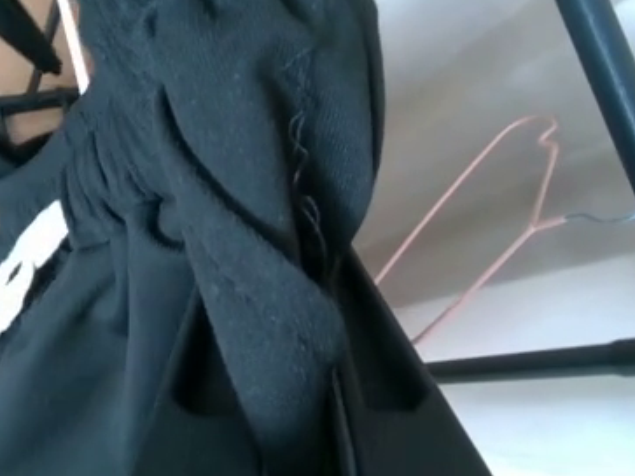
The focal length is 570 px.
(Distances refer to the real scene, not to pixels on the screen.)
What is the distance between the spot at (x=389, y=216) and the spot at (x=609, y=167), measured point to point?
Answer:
34.0 centimetres
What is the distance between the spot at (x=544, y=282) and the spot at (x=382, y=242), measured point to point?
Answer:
28.4 centimetres
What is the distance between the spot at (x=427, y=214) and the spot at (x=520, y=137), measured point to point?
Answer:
19.2 centimetres
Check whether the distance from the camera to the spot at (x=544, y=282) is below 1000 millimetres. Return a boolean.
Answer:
true
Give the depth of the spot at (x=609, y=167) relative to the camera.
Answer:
Around 62.3 centimetres.
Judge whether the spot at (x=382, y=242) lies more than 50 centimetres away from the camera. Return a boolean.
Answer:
true
